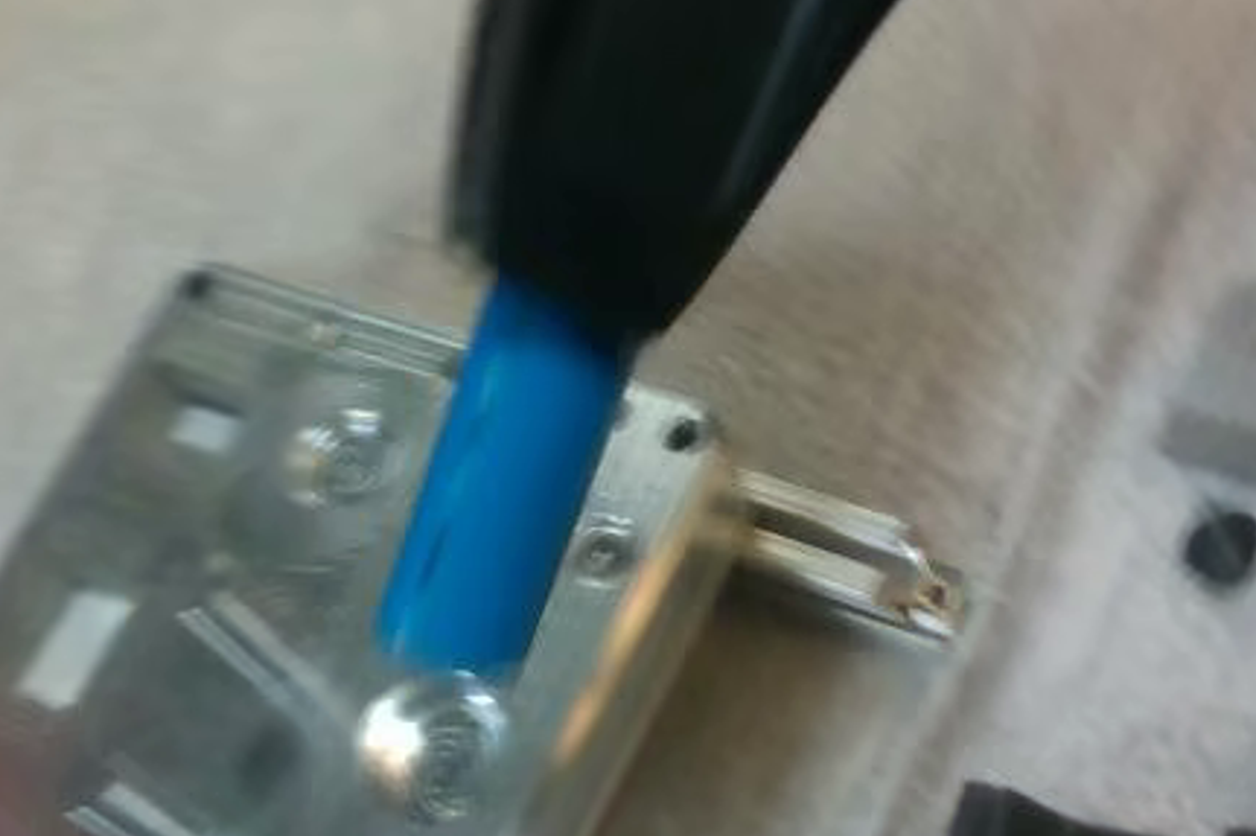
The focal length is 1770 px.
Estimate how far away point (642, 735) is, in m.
0.47
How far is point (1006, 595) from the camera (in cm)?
45.7
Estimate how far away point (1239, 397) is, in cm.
43.4
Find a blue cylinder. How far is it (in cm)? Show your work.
Position in the image: (540, 388)
Edges: (441, 670), (565, 312)
Size in the image = √((565 − 441)² + (670 − 312)²) = 379 px
Actual size ≈ 3.9 cm
Depth = focal length × actual size / size in the image = 1770 × 3.9 / 379 = 18.2 cm
